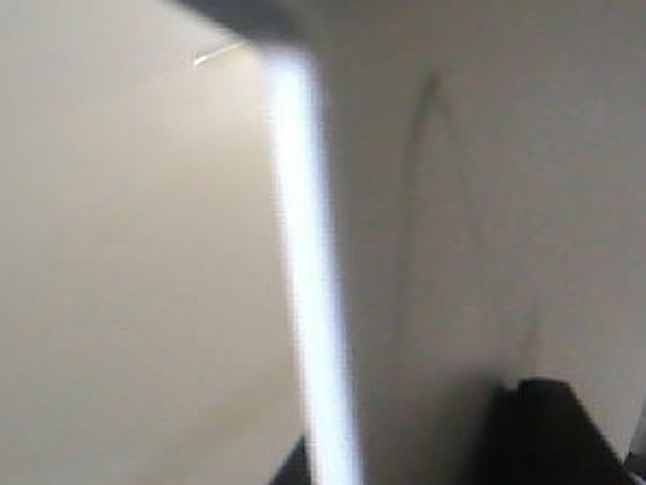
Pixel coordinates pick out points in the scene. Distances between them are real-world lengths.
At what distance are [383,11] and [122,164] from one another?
0.332 m

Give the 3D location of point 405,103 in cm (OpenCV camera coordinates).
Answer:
(0.7, -1.1, 8.6)

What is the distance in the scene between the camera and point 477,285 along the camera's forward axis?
4.41 inches

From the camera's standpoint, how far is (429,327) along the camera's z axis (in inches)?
3.88

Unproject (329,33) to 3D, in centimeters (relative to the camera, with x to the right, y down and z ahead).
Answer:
(0.0, -1.4, 7.2)

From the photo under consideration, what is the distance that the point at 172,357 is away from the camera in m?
0.332

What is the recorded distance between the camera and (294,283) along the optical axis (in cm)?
8.1

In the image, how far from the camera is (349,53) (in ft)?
0.243

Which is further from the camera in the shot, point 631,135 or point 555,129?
point 631,135

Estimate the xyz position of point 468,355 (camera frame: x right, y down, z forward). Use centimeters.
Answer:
(1.5, 1.2, 11.1)

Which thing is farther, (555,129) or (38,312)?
(38,312)

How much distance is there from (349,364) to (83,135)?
328 millimetres

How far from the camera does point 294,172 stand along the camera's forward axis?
0.240 ft

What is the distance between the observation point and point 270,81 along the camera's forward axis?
7.0cm

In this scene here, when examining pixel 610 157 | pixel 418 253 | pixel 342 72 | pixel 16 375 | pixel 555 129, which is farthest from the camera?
pixel 16 375

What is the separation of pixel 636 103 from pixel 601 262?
0.028 meters

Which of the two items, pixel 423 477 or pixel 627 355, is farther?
pixel 627 355

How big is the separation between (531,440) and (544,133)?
42 millimetres

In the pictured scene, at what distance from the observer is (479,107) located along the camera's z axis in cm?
10.4

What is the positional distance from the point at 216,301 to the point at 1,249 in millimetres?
68

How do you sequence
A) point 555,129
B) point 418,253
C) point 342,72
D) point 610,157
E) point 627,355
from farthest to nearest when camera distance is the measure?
point 627,355
point 610,157
point 555,129
point 418,253
point 342,72

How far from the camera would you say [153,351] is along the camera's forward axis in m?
0.330
